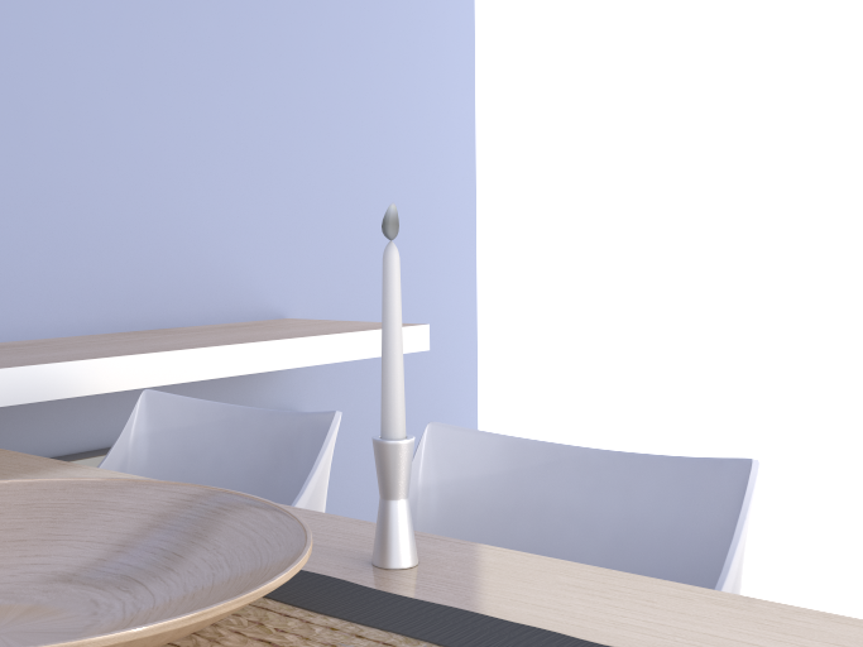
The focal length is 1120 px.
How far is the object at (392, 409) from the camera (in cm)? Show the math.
Opposite edges: (392, 204), (390, 569)
Physical size ≈ 35.1 cm
Apparent size = √((392 − 390)² + (569 − 204)²) = 365 px
Distance from the camera = focal length × physical size / apparent size = 1120 × 35.1 / 365 = 107.7 cm
